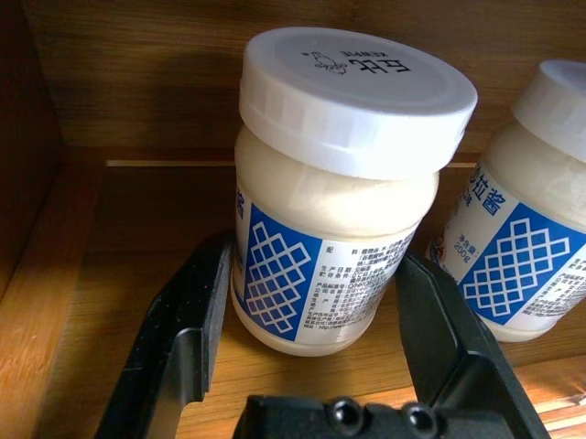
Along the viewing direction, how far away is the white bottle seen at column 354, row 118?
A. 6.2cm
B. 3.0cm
A
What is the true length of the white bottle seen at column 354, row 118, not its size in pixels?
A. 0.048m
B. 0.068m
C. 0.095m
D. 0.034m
C
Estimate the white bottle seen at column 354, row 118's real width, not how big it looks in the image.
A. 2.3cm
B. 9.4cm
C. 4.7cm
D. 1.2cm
C
